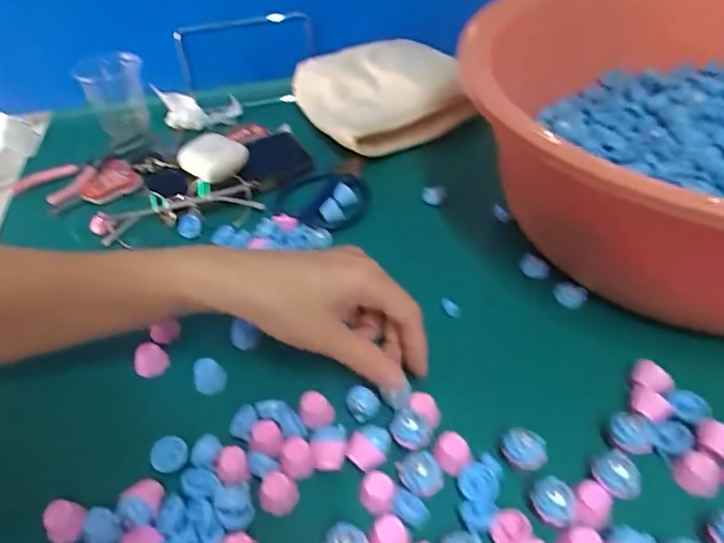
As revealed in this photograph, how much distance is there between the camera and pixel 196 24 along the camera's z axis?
0.591 meters

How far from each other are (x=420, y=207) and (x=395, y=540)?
280mm

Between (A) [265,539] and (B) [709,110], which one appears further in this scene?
(B) [709,110]

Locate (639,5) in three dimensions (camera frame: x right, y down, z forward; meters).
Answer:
(0.248, -0.238, 0.505)

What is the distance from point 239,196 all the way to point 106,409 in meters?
0.203

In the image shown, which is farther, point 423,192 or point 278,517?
point 423,192

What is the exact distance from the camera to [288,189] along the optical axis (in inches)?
19.50

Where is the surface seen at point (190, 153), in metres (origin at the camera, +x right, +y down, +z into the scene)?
(-0.154, -0.106, 0.499)

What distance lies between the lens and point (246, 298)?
0.299 m

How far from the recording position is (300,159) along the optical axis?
0.522 metres

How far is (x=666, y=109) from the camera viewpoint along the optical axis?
0.501 m

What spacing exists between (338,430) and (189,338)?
0.133m

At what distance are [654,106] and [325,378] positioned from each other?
39.2 cm

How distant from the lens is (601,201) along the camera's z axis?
284 mm

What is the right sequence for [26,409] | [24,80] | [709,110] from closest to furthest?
[26,409], [709,110], [24,80]

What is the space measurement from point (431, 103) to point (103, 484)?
0.409 metres

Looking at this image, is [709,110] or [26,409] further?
[709,110]

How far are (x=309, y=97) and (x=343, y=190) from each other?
0.151 m

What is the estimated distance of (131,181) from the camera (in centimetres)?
51.7

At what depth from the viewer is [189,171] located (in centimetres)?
51.0

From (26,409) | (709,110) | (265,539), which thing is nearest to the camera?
(265,539)

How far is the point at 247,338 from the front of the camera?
0.375 m

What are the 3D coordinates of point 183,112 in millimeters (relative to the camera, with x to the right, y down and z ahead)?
(-186, -166, 580)
